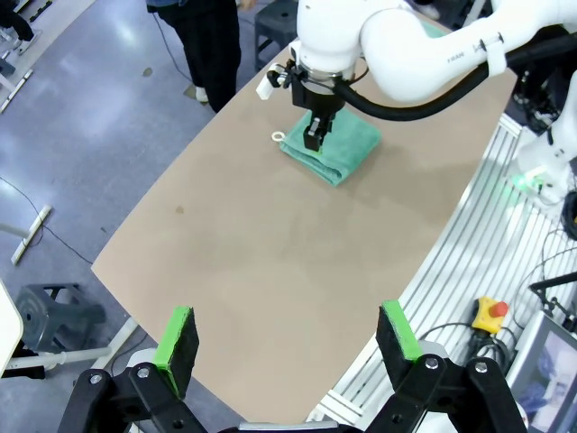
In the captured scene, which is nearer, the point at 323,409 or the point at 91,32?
the point at 323,409

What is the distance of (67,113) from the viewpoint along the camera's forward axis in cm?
193.9

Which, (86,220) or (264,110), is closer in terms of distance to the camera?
(264,110)

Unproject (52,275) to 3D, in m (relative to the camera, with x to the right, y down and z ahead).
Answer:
(-1.445, 0.325, 1.628)

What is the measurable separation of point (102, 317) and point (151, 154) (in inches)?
38.17

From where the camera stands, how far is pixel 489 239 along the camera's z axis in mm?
791

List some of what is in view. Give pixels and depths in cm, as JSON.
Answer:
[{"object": "red button", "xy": [502, 308], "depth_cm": 64.5}, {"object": "towel", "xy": [338, 148], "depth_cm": 73.3}]

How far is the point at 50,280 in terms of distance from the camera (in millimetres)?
1618

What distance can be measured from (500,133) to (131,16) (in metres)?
2.817

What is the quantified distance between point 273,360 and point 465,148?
26.22 inches

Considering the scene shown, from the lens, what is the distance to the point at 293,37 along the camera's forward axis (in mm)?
1451

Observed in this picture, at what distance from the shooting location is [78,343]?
1485 millimetres

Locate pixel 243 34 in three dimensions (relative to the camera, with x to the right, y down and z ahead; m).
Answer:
(-0.306, -1.299, 1.997)

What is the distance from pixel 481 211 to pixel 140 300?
91.5cm

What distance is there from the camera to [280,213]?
2.309ft

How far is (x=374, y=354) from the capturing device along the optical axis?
0.742 meters

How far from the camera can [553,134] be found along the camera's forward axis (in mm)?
652

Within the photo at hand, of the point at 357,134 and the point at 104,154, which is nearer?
the point at 357,134
